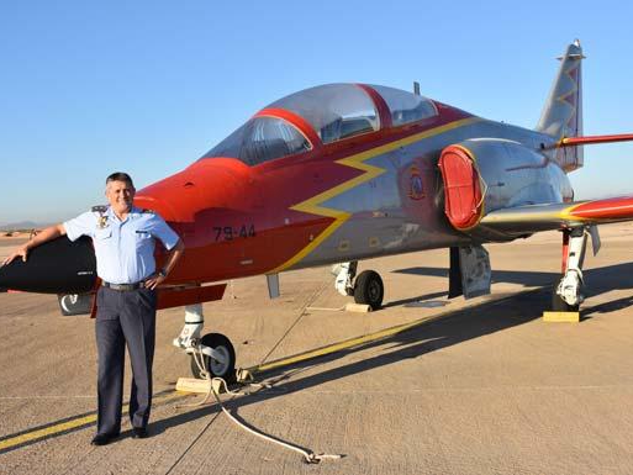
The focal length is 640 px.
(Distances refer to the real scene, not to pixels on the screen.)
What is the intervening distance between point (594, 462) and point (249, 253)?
332 cm

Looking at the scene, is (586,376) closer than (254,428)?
No

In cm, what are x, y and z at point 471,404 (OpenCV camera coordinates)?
(128, 137, 521)

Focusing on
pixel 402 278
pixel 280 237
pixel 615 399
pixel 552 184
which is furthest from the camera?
pixel 402 278

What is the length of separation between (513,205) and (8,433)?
715cm

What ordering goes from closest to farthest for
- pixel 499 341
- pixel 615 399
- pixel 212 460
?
pixel 212 460, pixel 615 399, pixel 499 341

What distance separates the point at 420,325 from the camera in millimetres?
9369

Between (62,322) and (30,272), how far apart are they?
671 cm

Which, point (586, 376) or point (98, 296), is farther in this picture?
point (586, 376)

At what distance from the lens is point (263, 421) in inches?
198

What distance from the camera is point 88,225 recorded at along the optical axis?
4.73 m

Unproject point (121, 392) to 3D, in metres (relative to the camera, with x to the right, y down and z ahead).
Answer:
(-1.46, 1.16, 4.81)

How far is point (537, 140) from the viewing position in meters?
12.2

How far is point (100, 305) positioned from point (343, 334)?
457 cm

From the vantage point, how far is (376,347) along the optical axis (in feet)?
25.7

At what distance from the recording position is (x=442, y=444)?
4303mm

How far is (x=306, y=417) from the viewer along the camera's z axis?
16.6 ft

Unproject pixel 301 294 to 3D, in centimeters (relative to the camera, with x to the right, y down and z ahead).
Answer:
(-32, 123, 1383)

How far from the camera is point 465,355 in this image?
23.2 feet

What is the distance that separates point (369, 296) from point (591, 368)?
527cm

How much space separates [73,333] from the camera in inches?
381

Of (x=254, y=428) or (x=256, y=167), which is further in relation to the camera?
(x=256, y=167)

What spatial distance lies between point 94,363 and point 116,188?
139 inches
